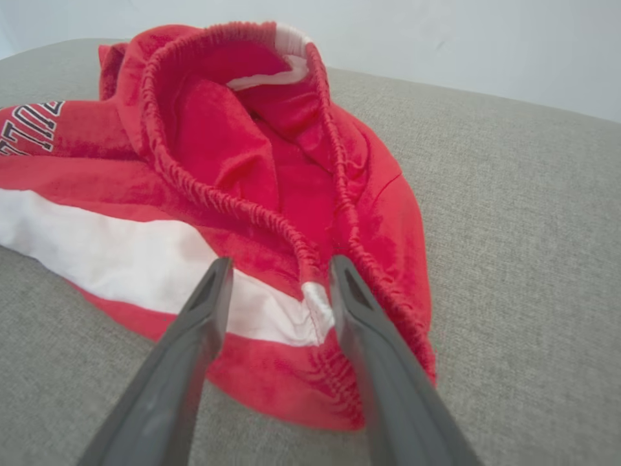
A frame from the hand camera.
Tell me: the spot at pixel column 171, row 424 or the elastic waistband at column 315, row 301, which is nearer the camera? The spot at pixel column 171, row 424
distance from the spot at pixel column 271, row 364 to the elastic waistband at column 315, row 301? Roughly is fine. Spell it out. Three centimetres
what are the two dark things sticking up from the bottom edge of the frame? They look like the two fingers of the gripper.
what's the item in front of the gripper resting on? It's lying on a flat grey surface.
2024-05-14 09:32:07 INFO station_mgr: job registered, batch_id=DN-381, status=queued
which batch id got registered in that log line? The batch id is DN-381.
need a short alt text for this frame Gripper over red and white clothing
